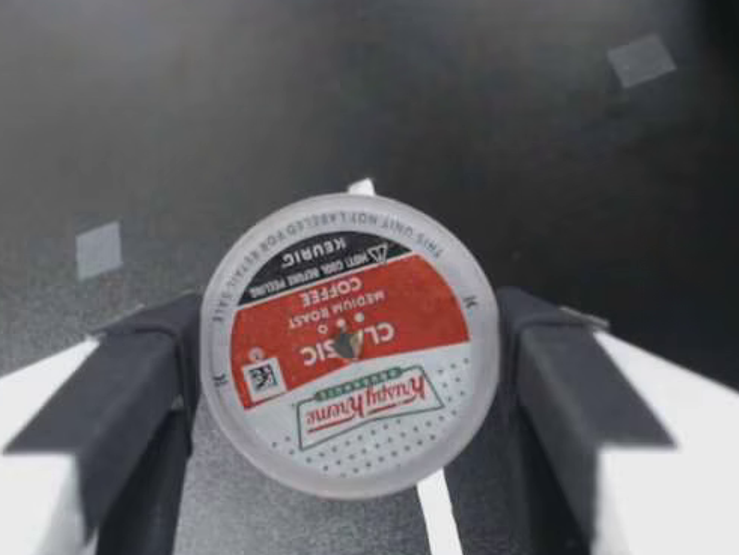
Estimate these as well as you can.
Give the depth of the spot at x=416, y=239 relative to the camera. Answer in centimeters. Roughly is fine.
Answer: 12
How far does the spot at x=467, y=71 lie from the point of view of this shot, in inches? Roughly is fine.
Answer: 14
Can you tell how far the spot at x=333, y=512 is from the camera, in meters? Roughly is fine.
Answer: 0.29
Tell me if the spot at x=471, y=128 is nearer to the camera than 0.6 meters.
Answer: yes
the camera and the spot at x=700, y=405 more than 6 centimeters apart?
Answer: yes
